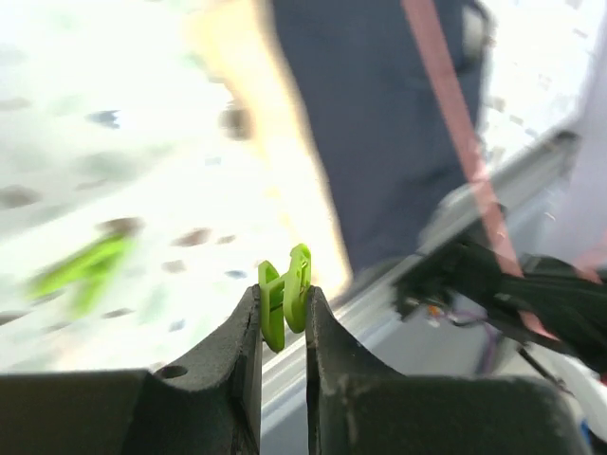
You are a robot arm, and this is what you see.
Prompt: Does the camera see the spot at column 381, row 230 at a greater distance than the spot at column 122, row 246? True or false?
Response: True

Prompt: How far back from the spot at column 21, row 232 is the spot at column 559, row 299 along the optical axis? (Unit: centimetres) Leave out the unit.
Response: 9.1

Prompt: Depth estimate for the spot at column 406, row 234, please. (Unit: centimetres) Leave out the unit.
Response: 34.7

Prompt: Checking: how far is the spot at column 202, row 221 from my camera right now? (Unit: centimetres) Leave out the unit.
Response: 23.1

